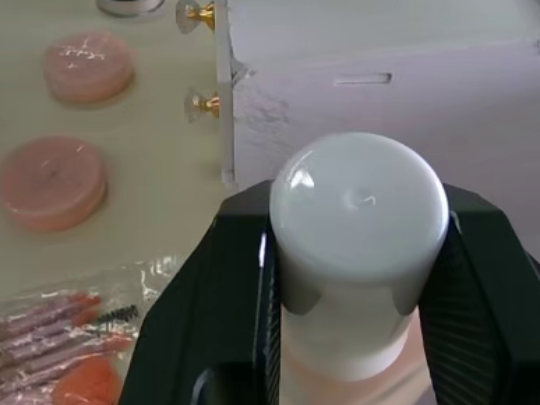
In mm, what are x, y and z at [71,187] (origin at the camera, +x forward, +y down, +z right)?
(281, -8, -100)

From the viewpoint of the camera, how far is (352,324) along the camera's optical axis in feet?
0.281

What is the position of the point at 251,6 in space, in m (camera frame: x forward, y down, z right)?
(0.197, -0.072, -0.007)

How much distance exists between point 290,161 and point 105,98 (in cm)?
27.0

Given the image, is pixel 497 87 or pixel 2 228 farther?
pixel 2 228

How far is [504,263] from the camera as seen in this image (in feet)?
0.227

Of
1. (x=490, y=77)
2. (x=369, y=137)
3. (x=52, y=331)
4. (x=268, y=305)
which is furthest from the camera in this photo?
(x=52, y=331)

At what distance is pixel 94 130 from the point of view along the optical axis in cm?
31.4

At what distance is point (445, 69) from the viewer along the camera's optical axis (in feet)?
0.580

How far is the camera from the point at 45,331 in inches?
9.41

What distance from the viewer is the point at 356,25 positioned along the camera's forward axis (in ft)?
0.622

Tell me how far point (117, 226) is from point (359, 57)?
0.155 metres

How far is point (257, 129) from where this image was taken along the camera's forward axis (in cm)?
18.3

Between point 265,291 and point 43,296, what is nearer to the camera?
point 265,291

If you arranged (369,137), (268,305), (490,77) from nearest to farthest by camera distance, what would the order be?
(268,305)
(369,137)
(490,77)

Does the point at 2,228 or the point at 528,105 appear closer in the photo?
the point at 528,105

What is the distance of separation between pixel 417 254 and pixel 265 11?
144 mm

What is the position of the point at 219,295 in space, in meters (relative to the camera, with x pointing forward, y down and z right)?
(0.067, 0.011, -0.006)

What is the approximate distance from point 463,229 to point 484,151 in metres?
0.138

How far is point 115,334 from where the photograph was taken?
0.787 feet

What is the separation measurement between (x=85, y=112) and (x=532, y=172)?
242 millimetres

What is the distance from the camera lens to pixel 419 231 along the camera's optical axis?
7.6 centimetres
